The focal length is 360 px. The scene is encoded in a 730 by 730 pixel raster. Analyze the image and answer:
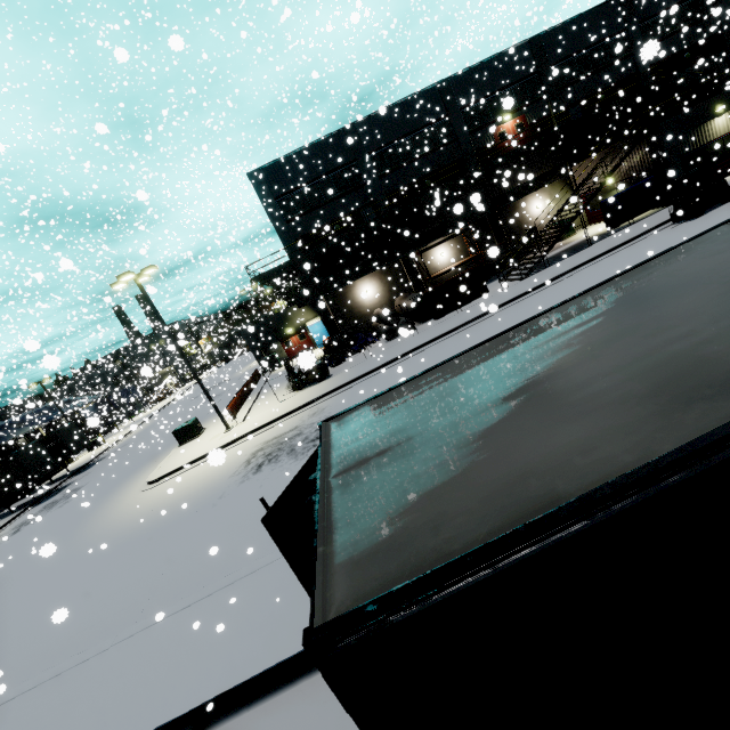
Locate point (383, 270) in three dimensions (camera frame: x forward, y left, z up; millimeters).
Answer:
(30062, -1550, 7750)

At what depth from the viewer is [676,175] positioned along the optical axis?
23297 mm

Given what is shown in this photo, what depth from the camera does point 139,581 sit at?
35.2 feet

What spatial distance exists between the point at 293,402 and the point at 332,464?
1829 centimetres

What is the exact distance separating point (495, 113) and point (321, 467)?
3498 centimetres

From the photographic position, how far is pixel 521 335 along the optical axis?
3.87m

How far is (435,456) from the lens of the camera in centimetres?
252

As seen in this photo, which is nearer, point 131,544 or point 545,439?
point 545,439

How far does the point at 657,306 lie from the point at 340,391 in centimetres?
1677

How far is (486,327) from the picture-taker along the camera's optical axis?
1811 centimetres

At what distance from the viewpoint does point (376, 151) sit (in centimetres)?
2828

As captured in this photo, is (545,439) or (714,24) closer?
(545,439)

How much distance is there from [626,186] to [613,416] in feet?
109

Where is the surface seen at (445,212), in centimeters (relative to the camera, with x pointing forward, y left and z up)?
(2984, -657, 1245)

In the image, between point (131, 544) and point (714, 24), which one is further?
point (714, 24)

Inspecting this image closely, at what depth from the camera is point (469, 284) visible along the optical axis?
2250 cm

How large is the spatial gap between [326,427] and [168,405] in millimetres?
60294

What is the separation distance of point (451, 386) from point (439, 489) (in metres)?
1.49

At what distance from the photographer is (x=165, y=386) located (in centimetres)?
7556

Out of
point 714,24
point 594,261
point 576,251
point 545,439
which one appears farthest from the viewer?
point 714,24

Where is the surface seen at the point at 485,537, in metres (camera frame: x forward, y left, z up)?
(1.71, -0.56, -0.81)

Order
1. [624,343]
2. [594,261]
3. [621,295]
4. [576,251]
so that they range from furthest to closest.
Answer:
[576,251] > [594,261] > [621,295] > [624,343]

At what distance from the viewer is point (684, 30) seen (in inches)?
438
